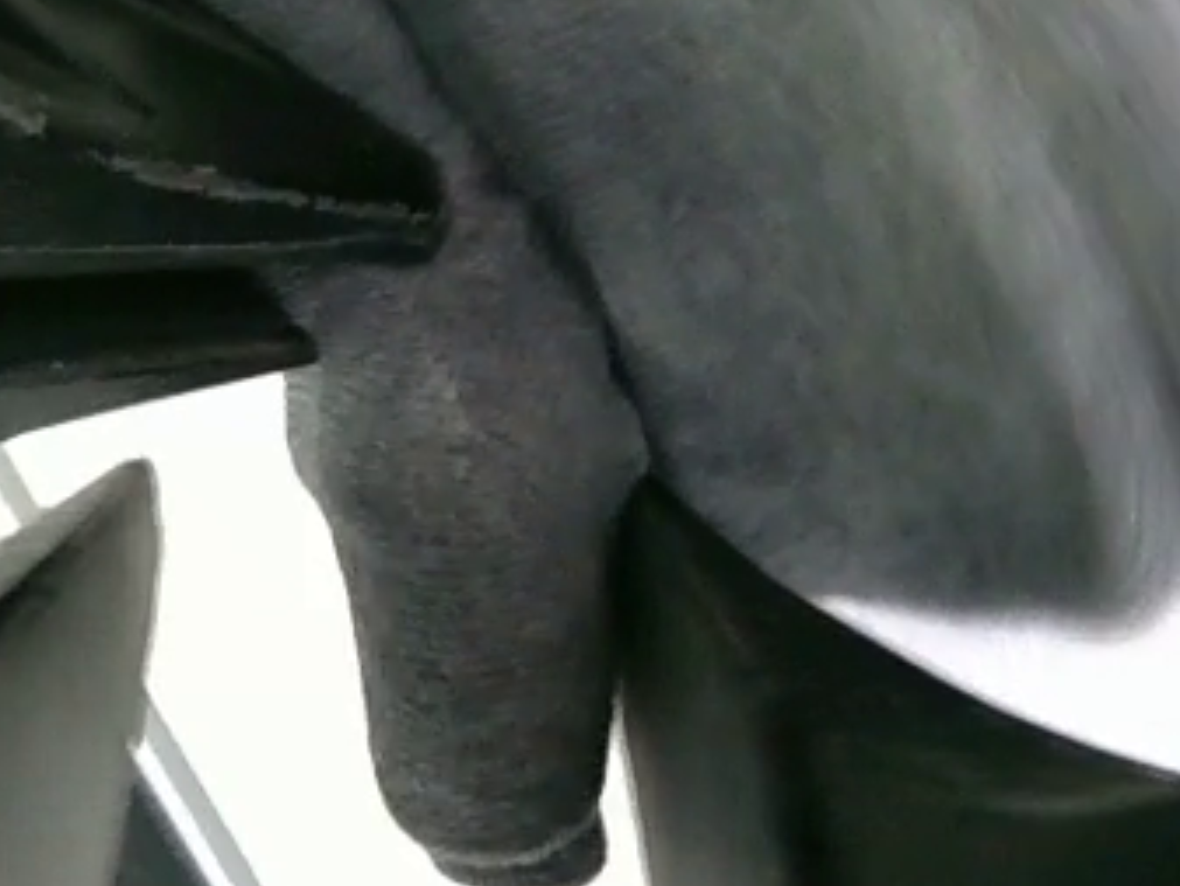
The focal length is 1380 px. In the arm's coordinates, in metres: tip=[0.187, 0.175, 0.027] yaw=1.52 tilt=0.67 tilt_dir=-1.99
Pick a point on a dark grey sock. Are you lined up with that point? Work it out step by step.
Dark grey sock: pixel (831, 15)
Where the gripper would land if lowered vertically: (483, 398)
Error right in the image ≈ 0.036 m
Error up in the image ≈ 0.062 m
Image right, in the arm's axes = (cos(yaw), sin(yaw)) = (cos(1.52), sin(1.52)) = (0.051, 0.999)
Image up, in the arm's axes = (-sin(yaw), cos(yaw)) = (-0.999, 0.051)
Move = error right · image right + error up · image up = 0.036 · (0.051, 0.999) + 0.062 · (-0.999, 0.051) = (-0.060, 0.039) m
Target = tip + move = (0.187, 0.175) + (-0.060, 0.039) = (0.127, 0.214) m
Distance to move = √((-0.060)² + 0.039²) = 0.072 m
Lined up (within 0.02 m)? 0.072 ≥ 0.02, so no
